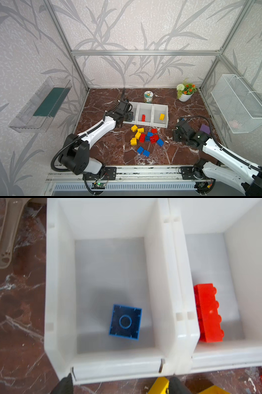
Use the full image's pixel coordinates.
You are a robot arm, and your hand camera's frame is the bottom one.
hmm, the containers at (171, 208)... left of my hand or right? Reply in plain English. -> Relative to the end effector, the containers at (171, 208) falls on the right.
